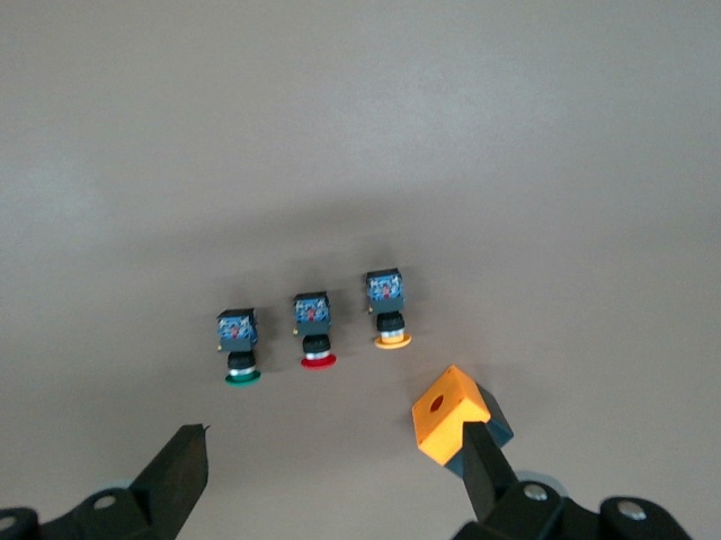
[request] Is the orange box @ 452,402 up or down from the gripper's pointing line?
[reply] down
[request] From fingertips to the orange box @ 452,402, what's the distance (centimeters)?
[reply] 29.7 cm
